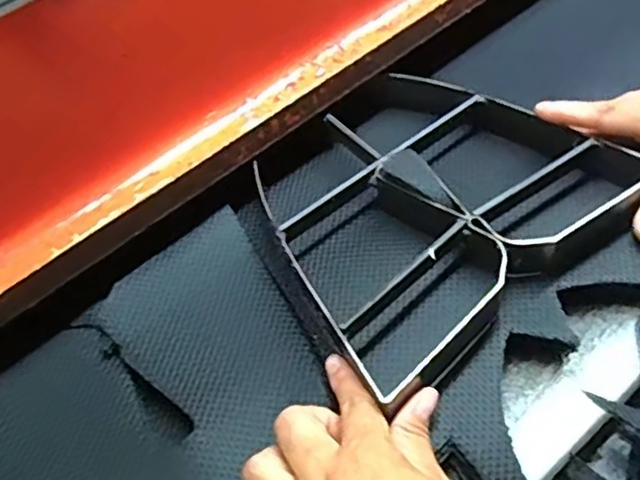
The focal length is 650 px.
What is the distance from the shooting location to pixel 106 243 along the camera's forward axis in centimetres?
40.7

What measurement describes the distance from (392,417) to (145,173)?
21.3cm

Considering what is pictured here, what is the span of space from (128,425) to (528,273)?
0.254m

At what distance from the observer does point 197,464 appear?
14.00 inches

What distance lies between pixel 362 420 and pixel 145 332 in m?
0.164

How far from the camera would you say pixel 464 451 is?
1.104 ft

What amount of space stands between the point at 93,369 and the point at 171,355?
0.048 metres

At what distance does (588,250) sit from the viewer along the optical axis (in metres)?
0.398

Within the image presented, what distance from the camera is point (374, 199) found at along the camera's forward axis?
1.449 ft

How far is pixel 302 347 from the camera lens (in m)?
0.392

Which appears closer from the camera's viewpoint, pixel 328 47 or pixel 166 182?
pixel 166 182

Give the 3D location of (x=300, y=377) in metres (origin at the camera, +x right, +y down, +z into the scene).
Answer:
(-0.011, 0.081, 0.380)

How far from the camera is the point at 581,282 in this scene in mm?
385

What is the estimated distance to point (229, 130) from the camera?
42.9cm

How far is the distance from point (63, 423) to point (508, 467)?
251mm

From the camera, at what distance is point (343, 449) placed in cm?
30.0

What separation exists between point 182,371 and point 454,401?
162 mm

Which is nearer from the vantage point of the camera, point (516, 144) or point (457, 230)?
point (457, 230)

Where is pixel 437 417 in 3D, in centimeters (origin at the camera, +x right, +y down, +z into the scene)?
(6.5, 9.7, 35.1)

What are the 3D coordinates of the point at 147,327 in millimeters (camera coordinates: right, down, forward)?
(-109, 55, 414)

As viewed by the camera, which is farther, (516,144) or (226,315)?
(516,144)
